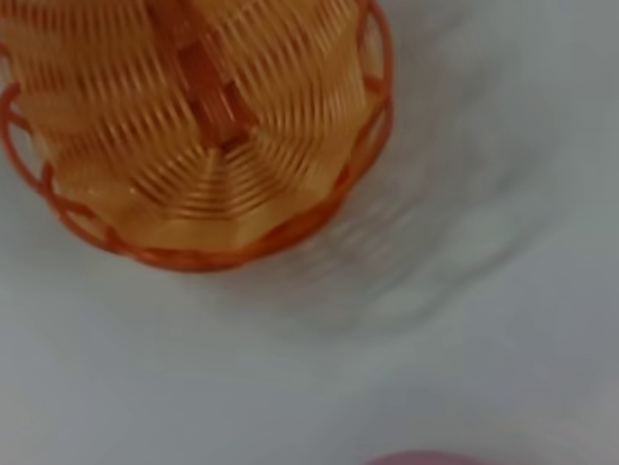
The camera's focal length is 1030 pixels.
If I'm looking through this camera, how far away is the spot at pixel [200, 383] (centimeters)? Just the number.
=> 30.7
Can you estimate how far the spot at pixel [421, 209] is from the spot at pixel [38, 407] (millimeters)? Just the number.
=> 130
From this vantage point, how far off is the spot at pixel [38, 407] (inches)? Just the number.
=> 12.3
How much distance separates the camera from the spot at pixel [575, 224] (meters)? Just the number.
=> 0.306
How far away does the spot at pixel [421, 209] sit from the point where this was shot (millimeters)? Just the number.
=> 316
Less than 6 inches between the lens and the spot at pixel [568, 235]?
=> No
